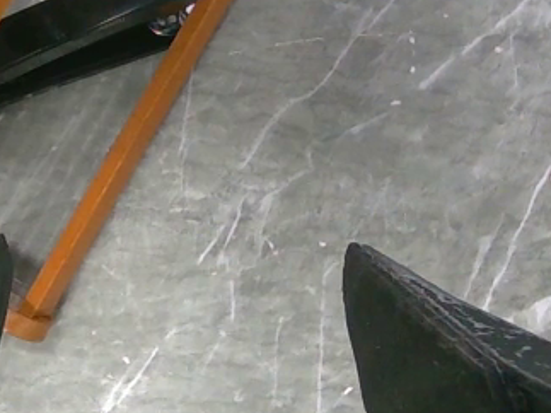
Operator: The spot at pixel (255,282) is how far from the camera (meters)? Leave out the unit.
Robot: 0.356
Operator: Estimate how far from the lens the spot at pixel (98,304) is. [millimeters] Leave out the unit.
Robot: 349
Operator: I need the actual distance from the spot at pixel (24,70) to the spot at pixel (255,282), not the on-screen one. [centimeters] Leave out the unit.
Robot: 16.0
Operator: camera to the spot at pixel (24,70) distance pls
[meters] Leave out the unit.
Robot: 0.309
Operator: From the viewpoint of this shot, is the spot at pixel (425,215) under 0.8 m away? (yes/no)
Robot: yes
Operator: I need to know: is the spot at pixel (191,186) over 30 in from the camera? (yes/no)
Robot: no
